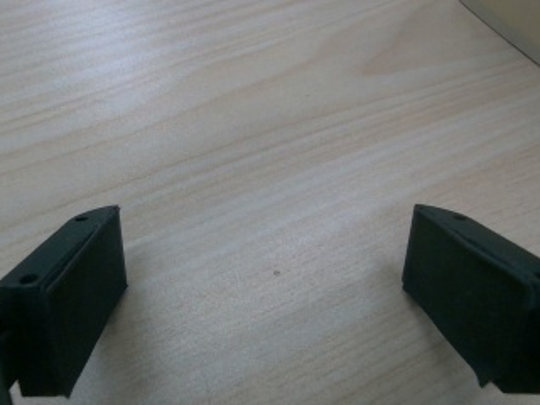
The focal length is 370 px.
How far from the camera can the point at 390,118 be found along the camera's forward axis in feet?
0.600

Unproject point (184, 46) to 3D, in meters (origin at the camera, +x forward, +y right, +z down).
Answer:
(0.201, -0.048, -0.087)

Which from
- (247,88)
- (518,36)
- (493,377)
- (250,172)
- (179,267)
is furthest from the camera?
(518,36)

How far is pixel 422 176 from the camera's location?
0.167 metres

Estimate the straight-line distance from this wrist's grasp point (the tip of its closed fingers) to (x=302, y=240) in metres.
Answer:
0.036

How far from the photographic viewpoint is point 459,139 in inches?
7.07

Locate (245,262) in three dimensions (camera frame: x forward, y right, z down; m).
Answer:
(0.140, -0.010, 0.023)

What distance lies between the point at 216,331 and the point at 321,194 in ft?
0.231

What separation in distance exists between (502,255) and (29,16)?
10.30 inches

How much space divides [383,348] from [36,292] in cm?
11.0

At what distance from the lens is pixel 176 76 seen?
0.617ft

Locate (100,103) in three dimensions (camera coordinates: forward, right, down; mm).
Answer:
(175, -84, -49)

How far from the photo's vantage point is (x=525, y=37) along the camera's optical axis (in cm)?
21.0

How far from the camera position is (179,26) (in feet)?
0.688

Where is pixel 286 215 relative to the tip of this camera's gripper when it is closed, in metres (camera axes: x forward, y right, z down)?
(0.038, 0.007, -0.002)

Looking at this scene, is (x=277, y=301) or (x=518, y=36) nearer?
(x=277, y=301)

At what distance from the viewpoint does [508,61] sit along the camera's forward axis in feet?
0.691

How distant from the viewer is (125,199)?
0.149m

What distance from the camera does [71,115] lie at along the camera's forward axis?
170 mm

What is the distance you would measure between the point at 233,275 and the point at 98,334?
60 millimetres

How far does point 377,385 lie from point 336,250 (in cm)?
4.8

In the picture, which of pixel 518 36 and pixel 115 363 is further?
pixel 518 36

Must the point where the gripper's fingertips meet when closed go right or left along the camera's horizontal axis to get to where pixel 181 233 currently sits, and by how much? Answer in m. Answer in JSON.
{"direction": "left", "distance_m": 0.035}

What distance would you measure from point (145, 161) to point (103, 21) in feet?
0.361

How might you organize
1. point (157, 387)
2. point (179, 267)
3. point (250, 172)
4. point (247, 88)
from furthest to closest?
point (247, 88), point (250, 172), point (179, 267), point (157, 387)

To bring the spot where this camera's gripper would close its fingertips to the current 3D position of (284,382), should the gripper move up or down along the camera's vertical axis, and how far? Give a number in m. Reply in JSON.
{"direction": "down", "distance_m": 0.051}

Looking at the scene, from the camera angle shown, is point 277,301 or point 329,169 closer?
point 277,301
